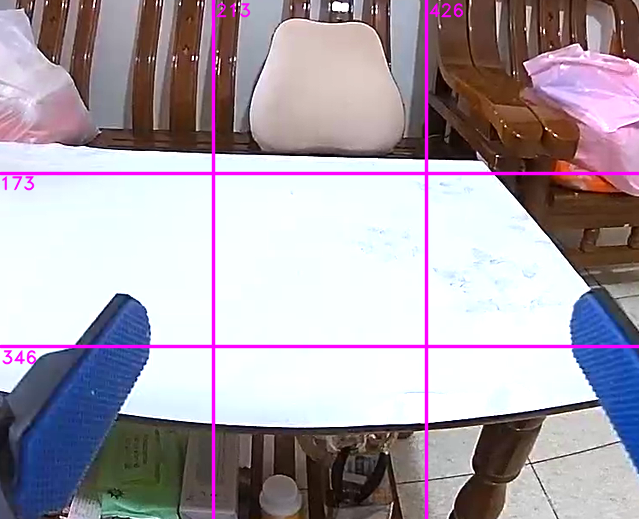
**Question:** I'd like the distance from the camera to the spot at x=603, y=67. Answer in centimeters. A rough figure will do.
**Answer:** ~103cm

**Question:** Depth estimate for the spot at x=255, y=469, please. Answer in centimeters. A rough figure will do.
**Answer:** ~69cm

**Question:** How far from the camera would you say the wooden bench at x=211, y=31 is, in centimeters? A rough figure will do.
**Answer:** ~143cm

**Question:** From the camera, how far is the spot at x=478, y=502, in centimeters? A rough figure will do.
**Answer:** ~52cm

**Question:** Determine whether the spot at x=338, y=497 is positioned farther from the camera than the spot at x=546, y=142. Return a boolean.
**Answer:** false

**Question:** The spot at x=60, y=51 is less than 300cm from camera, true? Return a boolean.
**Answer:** true

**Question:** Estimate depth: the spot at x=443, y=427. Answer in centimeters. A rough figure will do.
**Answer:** ~35cm

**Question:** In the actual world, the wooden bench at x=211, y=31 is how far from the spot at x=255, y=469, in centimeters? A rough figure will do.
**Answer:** ~123cm

